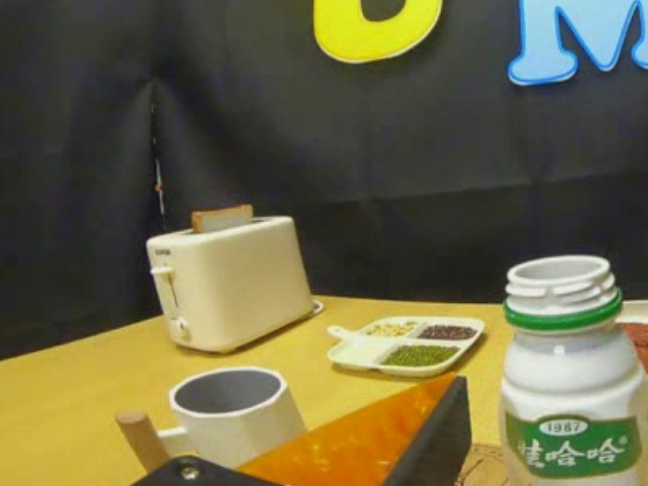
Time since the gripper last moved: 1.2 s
depth of the spot at column 368, row 242
The range from the camera to the spot at column 368, row 242 is 1036 millimeters.
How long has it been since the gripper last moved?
1.2 seconds
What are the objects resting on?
A light wood-coloured table
Would you say the spot at column 164, row 229 sits under 2000 millimeters away from the camera? (Y/N)
Y.
I want the depth gap: how far behind the bottle located at column 586, row 446 is the cup located at column 230, row 415?
The additional distance from the camera to the cup located at column 230, row 415, beyond the bottle located at column 586, row 446, is 139 millimeters.
From this vantage point, how far off is the spot at column 312, row 343?
The distance between the camera and the spot at column 312, row 343 comes out to 680 millimeters.
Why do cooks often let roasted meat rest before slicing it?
Resting helps the meat hold on to its juices when it is cut.
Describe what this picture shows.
A cream toaster with bread in it, a divided dish of beans or grains, a white mug and an open white bottle are on a table in front of a dark backdrop, with part of an orange and black gripper in view.
